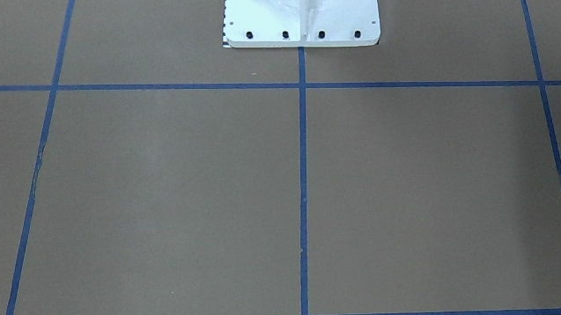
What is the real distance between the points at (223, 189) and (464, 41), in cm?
49.4
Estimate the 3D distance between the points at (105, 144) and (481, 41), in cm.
64.9
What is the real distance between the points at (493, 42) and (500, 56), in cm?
3.1
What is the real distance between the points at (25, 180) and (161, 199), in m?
0.205
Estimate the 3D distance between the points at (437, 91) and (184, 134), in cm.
41.6
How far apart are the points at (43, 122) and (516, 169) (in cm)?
73.9
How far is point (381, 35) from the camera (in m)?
1.043
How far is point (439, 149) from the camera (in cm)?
96.1
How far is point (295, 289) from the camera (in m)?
0.850
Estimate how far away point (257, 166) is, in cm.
92.7
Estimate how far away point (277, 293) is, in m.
0.846
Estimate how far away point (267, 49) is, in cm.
102.0
